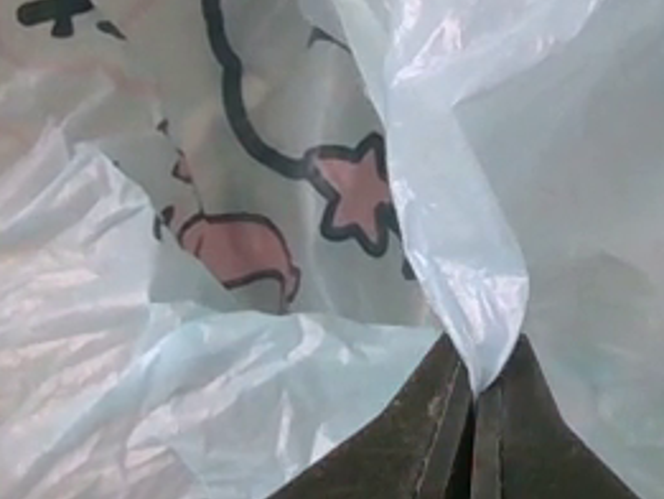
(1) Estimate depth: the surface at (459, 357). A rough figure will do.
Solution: 128 mm
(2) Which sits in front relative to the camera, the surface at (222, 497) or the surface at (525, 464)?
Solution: the surface at (525, 464)
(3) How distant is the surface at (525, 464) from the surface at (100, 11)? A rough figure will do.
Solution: 255 mm
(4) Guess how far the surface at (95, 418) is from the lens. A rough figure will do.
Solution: 294 mm
